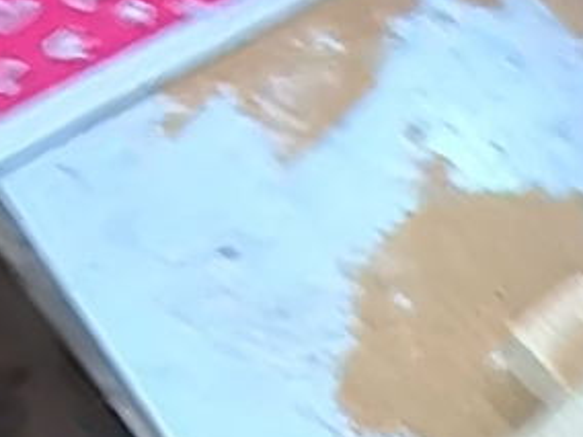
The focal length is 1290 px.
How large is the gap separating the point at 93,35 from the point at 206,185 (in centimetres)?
9.4

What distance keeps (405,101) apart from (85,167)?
0.428 ft

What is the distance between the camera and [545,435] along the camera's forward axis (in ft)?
1.316

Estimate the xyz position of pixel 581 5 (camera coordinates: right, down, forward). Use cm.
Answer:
(12.5, -9.2, 54.5)

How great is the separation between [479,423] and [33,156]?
0.674 ft

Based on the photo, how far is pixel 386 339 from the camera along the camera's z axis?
1.511 feet

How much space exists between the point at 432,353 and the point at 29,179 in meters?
0.175

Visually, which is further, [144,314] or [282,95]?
[282,95]

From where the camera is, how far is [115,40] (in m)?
0.551

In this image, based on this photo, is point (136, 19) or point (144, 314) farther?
point (136, 19)

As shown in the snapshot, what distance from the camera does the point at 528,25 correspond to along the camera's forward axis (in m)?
0.541

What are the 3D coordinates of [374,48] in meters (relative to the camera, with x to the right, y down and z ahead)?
(0.035, -0.072, 0.539)

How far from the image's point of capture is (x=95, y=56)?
1.797 feet

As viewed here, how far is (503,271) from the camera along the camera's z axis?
1.554 ft

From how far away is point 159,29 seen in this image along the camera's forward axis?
1.817ft

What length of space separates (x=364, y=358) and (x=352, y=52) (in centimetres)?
14.4

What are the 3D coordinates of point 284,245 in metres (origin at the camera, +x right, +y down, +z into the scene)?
(-0.003, 0.010, 0.490)

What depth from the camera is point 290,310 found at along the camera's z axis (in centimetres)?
47.1

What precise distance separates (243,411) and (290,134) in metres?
0.123

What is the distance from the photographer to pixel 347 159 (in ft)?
1.670
